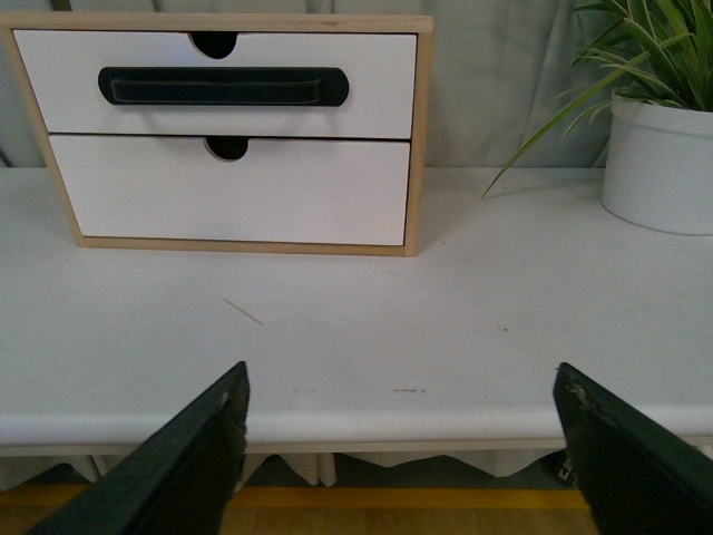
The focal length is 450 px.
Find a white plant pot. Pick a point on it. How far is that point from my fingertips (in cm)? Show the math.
Where the fingertips would meet: pixel (391, 372), depth ~ 10.0 cm
White plant pot: pixel (660, 162), depth ~ 45.7 cm
Forward = object depth - fingertip depth = 45.7 - 10.0 = 35.7 cm
Right of the fingertips ~ 30.8 cm
Down from the fingertips ~ -13.8 cm
Straight-line distance = sqrt(forward**2 + right**2 + down**2) = sqrt(35.7**2 + 30.8**2 + (-13.8)**2) = 49.1 cm
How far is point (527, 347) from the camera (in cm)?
32.9
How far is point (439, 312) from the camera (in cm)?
36.4
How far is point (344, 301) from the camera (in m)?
0.375
